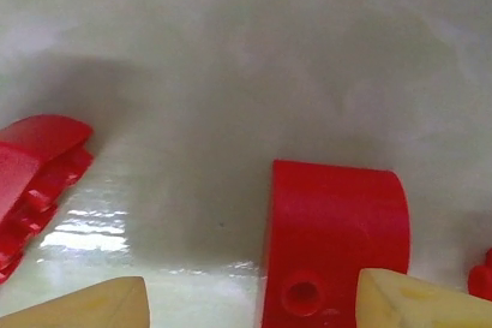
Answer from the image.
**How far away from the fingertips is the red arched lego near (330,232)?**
roughly 0.9 inches

